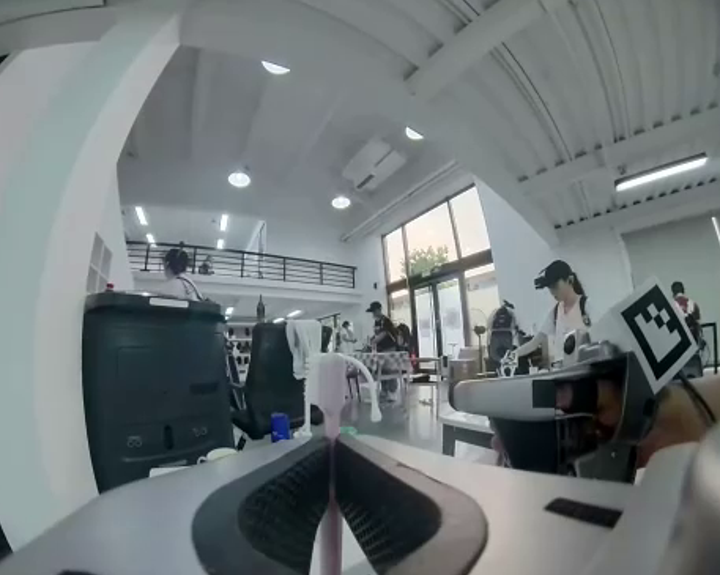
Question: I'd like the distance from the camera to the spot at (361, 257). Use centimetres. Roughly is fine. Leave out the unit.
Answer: 732

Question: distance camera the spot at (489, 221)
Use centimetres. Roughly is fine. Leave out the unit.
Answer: 474

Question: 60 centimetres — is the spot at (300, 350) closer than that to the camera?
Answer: no

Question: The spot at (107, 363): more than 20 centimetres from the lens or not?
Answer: yes

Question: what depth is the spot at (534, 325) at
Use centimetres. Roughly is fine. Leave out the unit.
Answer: 386

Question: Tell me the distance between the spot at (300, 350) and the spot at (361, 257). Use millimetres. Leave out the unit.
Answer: 6340

